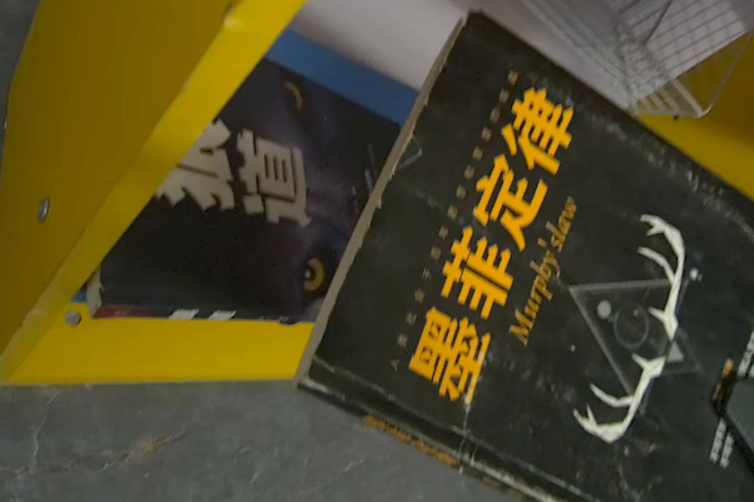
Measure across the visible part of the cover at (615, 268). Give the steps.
Actual size ~ 14.7 cm
Edges: (508, 487), (674, 148)
Size in the image = sqrt((674 - 508)**2 + (487 - 148)**2) = 377 px
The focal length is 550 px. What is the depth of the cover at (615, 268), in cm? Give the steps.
Depth = focal length * actual size / size in the image = 550 * 14.7 / 377 = 21.4 cm
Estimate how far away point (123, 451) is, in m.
0.34
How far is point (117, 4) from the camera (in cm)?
19.4
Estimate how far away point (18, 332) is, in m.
0.25
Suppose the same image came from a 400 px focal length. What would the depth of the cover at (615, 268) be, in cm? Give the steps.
Depth = focal length * actual size / size in the image = 400 * 14.7 / 377 = 15.6 cm
